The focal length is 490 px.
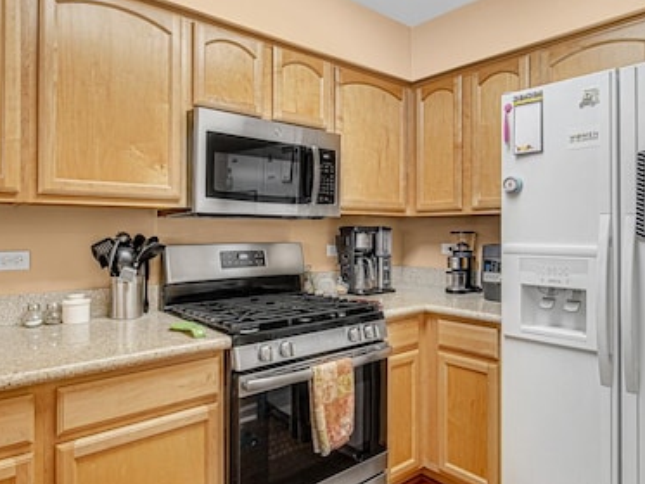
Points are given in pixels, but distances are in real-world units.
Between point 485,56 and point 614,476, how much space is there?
2.01 metres

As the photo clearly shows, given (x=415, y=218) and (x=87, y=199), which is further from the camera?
(x=415, y=218)

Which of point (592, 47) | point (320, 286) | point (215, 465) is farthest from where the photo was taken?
point (320, 286)

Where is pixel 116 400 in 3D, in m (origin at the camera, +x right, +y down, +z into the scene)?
(-0.62, 0.47, 1.42)

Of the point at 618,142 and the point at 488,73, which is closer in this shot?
the point at 618,142

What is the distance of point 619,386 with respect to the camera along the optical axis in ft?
5.47

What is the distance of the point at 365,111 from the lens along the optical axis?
2.77 metres

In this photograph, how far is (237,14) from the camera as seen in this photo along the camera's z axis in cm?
216

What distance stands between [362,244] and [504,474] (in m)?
1.33

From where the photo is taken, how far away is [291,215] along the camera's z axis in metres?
2.32

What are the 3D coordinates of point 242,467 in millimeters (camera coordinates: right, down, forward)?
(-280, 785, 1668)

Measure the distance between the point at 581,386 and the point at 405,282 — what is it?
1.60 meters

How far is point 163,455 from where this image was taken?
5.00 feet

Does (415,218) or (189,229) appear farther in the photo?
(415,218)

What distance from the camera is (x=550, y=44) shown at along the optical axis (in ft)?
7.96

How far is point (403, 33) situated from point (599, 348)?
2.12 meters

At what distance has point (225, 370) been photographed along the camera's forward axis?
5.49 ft

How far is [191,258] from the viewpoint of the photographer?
7.41 ft

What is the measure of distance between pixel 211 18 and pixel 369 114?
105cm

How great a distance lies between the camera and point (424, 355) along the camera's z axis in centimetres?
247

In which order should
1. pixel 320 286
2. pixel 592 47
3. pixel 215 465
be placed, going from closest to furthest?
pixel 215 465 < pixel 592 47 < pixel 320 286

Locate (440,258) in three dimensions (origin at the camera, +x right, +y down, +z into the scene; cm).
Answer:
(73, 11, 314)

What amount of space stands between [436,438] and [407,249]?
1279mm
